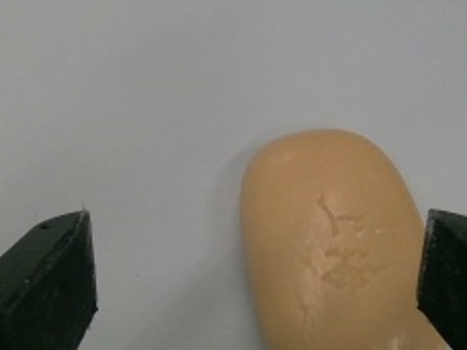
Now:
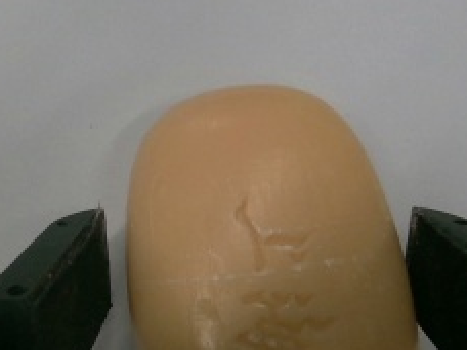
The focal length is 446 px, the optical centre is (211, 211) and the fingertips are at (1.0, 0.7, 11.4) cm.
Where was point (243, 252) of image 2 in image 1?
[324, 225]
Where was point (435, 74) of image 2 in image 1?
[442, 123]
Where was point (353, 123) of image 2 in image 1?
[386, 156]
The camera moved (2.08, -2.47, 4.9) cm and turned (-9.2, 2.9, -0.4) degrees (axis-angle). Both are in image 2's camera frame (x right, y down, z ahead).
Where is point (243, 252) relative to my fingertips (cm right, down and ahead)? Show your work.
In image 1: (324, 225)
Lens distortion: small
With the camera's turn undone = (324, 225) rotated by (9.2, -2.9, 0.4) degrees = (301, 154)
Shift in y = 154 - 252 = -98 px
Pixels from centre = 154 - 211 = -57 px
Depth = (focal length · move down - pixels from centre · move ahead) / shift = (446 · (-2.47) - (-57) · 4.9) / (-98) = (-1101.62 - (-279.3)) / (-98) = -822.32 / (-98) = 8.4 cm
Right of the camera = (x - centre x) · depth / focal length = (243 - 211) · 8.4 / 446 = 0.6 cm
Down from the camera = (y - centre y) · depth / focal length = (252 - 211) · 8.4 / 446 = 0.8 cm
Offset = (right, down, depth) - fingertips = (0.6, 0.8, 8.4) - (1.0, 0.7, 11.4) = (-0.4, 0.1, -3.0) cm
Between the fingers? maybe
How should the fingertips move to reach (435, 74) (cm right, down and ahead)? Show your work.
In image 1: (442, 123)
Lens distortion: small
With the camera's turn undone = (442, 123) rotated by (9.2, -2.9, 0.4) degrees = (425, 50)
Shift in y = 50 - 74 = -24 px
Pixels from centre = 50 - 211 = -161 px
Depth = (focal length · move down - pixels from centre · move ahead) / shift = (446 · (-2.47) - (-161) · 4.9) / (-24) = (-1101.62 - (-788.9)) / (-24) = -312.72 / (-24) = 13.0 cm
Right of the camera = (x - centre x) · depth / focal length = (435 - 211) · 13.0 / 446 = 6.5 cm
Down from the camera = (y - centre y) · depth / focal length = (74 - 211) · 13.0 / 446 = -4.0 cm
Offset = (right, down, depth) - fingertips = (6.5, -4.0, 13.0) - (1.0, 0.7, 11.4) = (5.5, -4.7, 1.6) cm
Between the fingers? no
